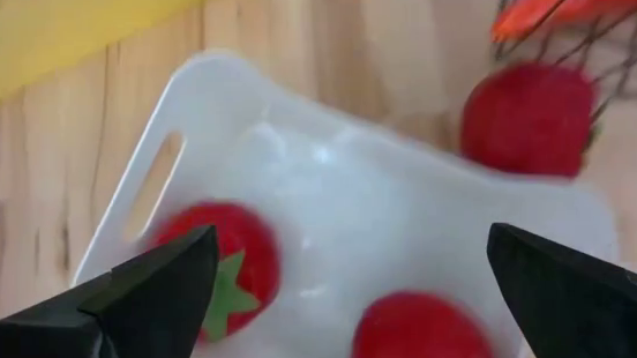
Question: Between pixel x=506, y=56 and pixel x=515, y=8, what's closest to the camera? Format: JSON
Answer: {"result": "pixel x=515, y=8"}

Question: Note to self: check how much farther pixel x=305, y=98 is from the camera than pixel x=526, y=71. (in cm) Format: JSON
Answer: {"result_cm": 6.3}

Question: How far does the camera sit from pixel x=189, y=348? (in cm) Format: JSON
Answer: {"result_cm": 9.0}

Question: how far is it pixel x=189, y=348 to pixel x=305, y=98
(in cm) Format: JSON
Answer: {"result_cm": 18.1}

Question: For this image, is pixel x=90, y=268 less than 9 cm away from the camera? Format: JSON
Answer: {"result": false}

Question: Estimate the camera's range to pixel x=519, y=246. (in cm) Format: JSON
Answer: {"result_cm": 9.1}

